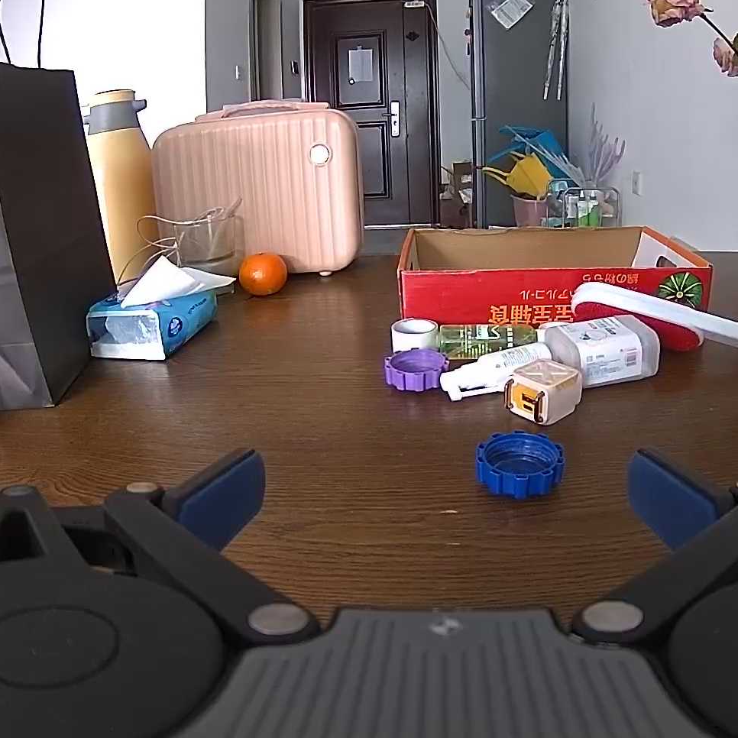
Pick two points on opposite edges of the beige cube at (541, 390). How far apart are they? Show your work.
Physical span ≈ 5.6 cm
Edges: (510, 378), (577, 405)
Span in pixels = √((577 − 510)² + (405 − 378)²) = 72 px
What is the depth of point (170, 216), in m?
0.756
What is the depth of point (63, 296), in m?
0.482
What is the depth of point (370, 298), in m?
0.703
